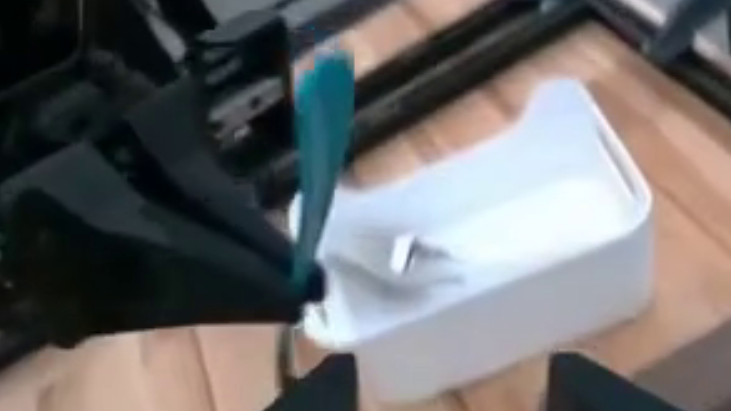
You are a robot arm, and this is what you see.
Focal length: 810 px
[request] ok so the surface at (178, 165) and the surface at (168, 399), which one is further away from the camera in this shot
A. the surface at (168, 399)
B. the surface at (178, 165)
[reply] A
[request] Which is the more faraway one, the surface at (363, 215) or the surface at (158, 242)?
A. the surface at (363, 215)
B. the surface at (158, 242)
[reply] A
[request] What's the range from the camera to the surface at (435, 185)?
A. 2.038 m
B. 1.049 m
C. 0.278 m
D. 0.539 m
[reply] D
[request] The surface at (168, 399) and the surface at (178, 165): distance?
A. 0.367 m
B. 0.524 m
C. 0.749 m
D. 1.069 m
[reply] A
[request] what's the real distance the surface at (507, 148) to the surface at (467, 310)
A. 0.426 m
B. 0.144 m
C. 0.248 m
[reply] B
